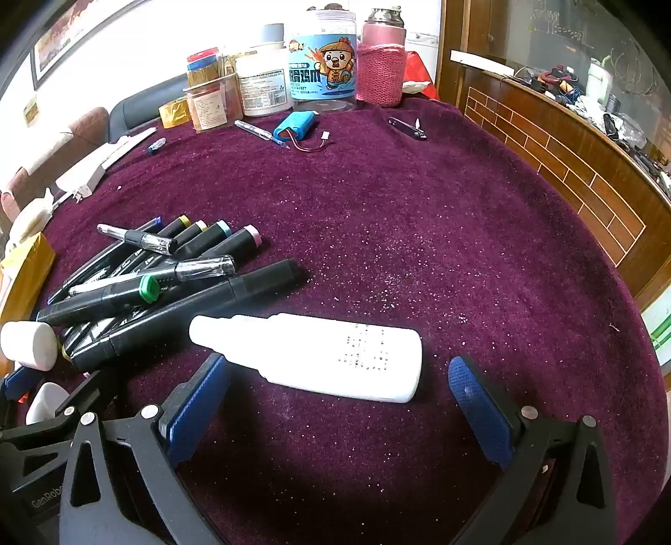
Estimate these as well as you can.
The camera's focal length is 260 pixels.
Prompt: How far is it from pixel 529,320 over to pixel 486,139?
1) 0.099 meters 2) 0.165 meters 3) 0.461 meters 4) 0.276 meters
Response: 2

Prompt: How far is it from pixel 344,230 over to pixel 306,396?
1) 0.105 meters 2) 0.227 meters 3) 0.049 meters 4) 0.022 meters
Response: 1

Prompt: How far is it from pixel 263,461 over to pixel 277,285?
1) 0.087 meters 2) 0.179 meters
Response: 1

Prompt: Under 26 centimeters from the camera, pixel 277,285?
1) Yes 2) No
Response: 1

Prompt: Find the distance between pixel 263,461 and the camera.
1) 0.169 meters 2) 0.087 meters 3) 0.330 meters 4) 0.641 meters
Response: 2

